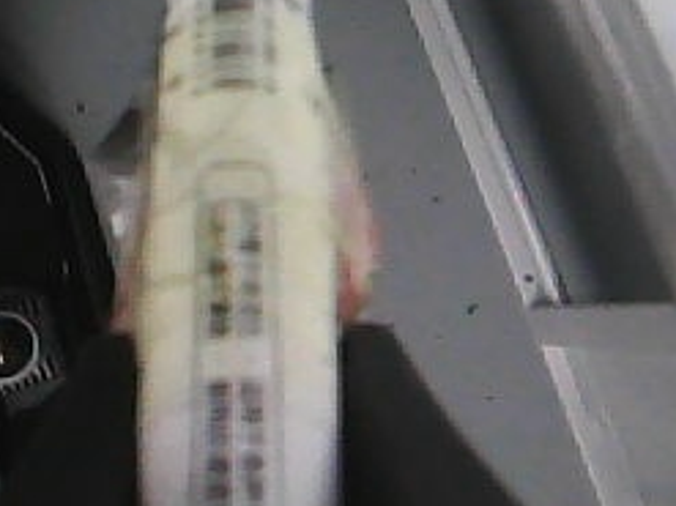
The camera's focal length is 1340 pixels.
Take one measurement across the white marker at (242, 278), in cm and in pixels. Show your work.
Real span ≈ 1.5 cm
Endpoints: (140, 278), (335, 278)
Apparent span = 335 − 140 = 195 px
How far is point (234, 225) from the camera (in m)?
0.104
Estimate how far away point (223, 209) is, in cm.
10.5
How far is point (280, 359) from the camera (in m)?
0.096
